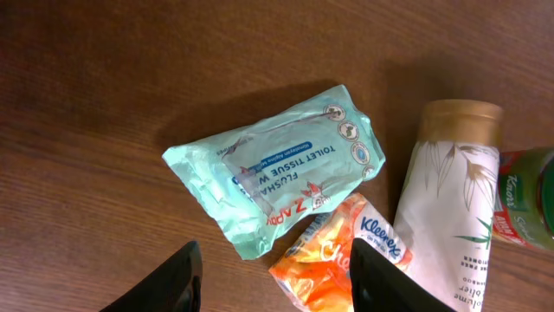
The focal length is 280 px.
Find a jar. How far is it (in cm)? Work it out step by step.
Position in the image: (524, 207)
Opposite edges: (523, 151), (523, 244)
Apparent span = 244 - 151 = 93 px
Physical span: about 5.9 cm
Depth = focal length * physical span / apparent span = 280 * 5.9 / 93 = 17.8 cm
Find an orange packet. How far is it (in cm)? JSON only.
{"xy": [310, 273], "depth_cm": 16.5}
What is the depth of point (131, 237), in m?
0.166
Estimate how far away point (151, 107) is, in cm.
17.5
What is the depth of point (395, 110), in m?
0.215
